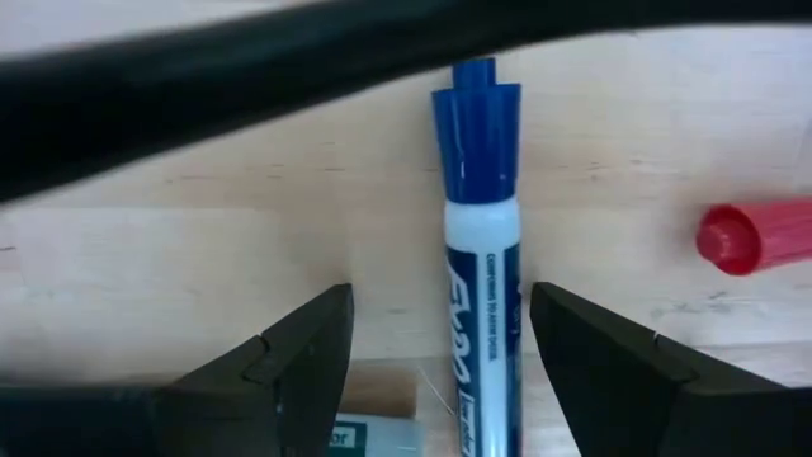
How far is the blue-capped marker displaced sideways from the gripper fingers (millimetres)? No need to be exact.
Right 6 mm.
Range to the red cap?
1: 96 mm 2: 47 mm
1
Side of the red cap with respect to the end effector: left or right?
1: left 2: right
2
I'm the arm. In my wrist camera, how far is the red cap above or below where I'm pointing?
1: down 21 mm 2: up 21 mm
2
